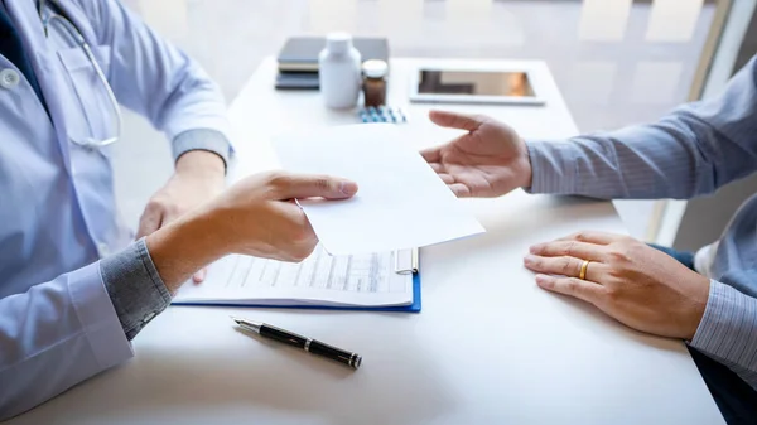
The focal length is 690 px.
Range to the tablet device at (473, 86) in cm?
126.6
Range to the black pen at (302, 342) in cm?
69.8
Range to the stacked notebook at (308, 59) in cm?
129.3
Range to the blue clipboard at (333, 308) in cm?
74.3
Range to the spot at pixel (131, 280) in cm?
67.5
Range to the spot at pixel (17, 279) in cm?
75.2
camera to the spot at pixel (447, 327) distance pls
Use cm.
71.9
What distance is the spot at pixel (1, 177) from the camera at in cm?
72.1
